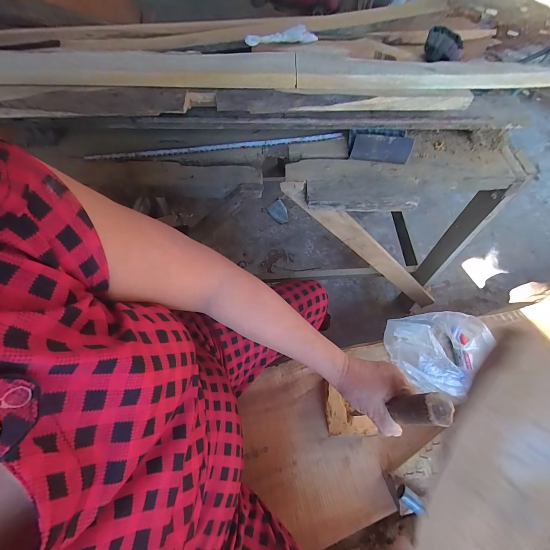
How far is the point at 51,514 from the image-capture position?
12.0cm

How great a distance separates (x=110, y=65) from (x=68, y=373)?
0.514 metres

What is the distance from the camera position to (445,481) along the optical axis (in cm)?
16.8

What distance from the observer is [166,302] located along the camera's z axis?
258 mm

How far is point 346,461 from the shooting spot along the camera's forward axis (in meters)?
0.481

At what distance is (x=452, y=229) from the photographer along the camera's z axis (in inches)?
28.60

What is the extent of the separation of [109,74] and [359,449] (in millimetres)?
752

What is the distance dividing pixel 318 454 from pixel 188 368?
14.72 inches

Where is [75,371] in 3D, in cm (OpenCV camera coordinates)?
(-10.6, 5.2, 14.7)

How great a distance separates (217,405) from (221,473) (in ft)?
0.217

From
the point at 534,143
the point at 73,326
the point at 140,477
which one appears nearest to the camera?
the point at 73,326

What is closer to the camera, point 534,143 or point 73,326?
point 73,326

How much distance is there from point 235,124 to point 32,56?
352 millimetres

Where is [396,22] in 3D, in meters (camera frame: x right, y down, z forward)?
(0.238, -0.492, 0.538)

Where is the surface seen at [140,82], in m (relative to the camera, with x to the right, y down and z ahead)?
(-0.210, -0.301, 0.431)

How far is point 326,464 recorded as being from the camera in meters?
0.475

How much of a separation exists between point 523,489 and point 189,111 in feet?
1.862

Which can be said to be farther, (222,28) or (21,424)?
(222,28)

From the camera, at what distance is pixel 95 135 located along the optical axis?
513 millimetres

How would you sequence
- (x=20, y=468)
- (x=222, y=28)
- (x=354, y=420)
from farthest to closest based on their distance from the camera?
(x=222, y=28) → (x=354, y=420) → (x=20, y=468)

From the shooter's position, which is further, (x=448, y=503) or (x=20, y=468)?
(x=448, y=503)

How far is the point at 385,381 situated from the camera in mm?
344

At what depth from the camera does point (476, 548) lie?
6.32 inches
